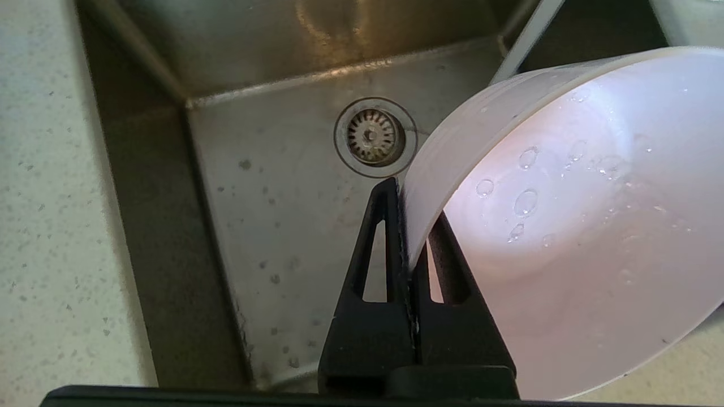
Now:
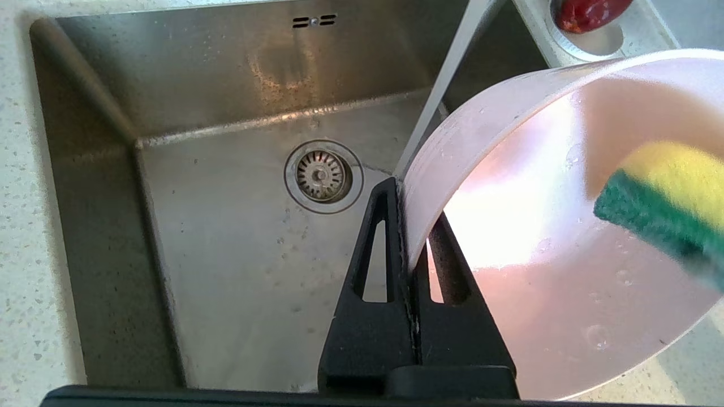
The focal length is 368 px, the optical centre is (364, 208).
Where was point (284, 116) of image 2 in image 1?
[334, 71]
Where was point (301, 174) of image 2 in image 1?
[351, 135]
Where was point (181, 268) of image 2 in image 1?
[234, 231]
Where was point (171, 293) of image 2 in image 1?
[225, 255]
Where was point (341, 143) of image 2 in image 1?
[395, 101]
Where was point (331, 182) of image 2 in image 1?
[383, 143]
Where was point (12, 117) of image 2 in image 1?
[63, 91]
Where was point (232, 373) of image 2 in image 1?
[284, 334]
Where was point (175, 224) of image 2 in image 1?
[227, 187]
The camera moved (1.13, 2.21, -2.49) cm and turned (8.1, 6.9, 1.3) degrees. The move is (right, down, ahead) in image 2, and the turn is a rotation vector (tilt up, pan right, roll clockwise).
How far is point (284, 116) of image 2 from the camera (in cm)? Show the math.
Same point in image 1: (334, 71)
Lens distortion: small
With the camera's turn undone = (334, 71) rotated by (-8.1, -6.9, -1.3) degrees = (288, 127)
Disparity in y = 127 - 116 = 11 px
Pixels from centre = 127 - 208 = -81 px
Depth = (focal length · move down - pixels from centre · move ahead) / disparity = (368 · 2.21 - (-81) · (-2.49)) / 11 = (813.28 - 201.69) / 11 = 611.59 / 11 = 55.6 cm
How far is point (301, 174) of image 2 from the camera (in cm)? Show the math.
Same point in image 1: (351, 135)
Lens distortion: small
With the camera's turn undone = (351, 135) rotated by (-8.1, -6.9, -1.3) degrees = (306, 188)
Disparity in y = 188 - 174 = 14 px
Pixels from centre = 188 - 208 = -20 px
Depth = (focal length · move down - pixels from centre · move ahead) / disparity = (368 · 2.21 - (-20) · (-2.49)) / 14 = (813.28 - 49.8) / 14 = 763.48 / 14 = 54.5 cm
